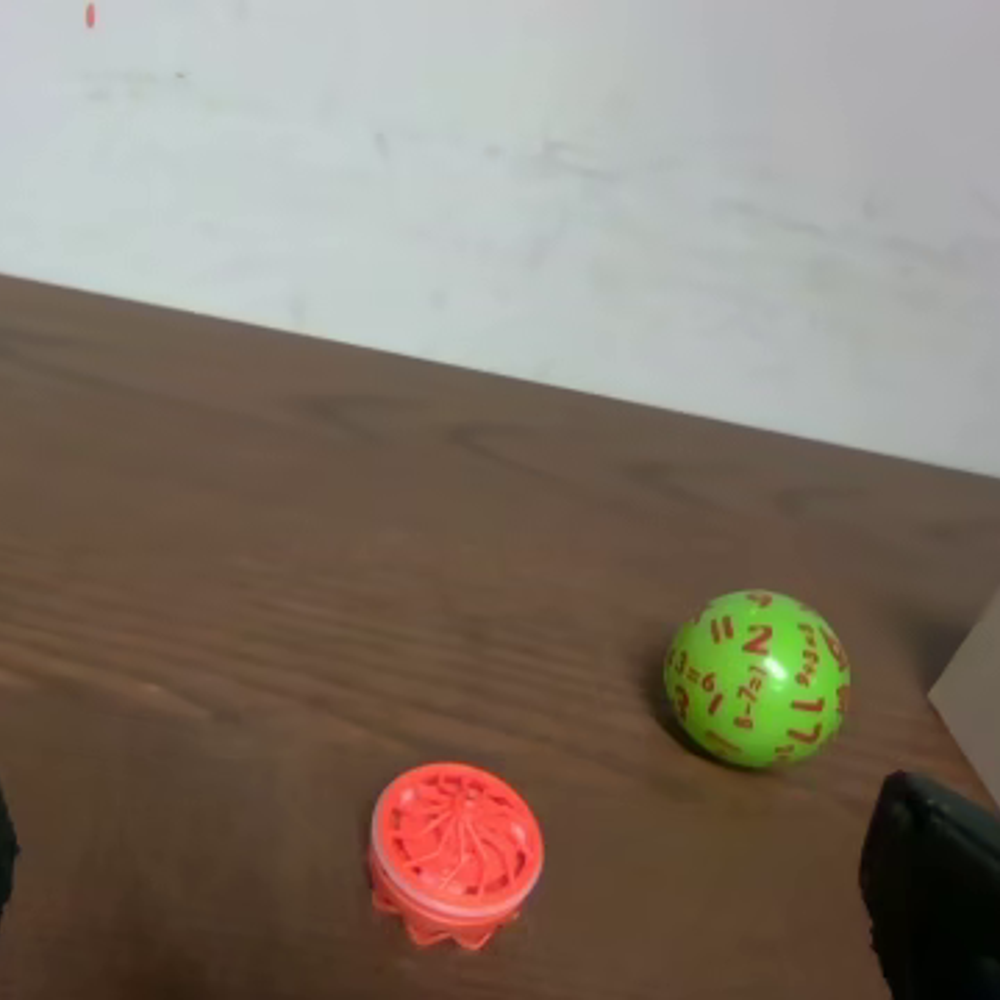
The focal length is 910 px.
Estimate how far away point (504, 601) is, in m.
0.41
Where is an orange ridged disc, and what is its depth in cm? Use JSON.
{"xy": [459, 851], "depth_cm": 26.1}
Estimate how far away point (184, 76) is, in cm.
50.6
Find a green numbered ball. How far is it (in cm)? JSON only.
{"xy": [754, 681], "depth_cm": 31.6}
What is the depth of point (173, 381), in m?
0.51
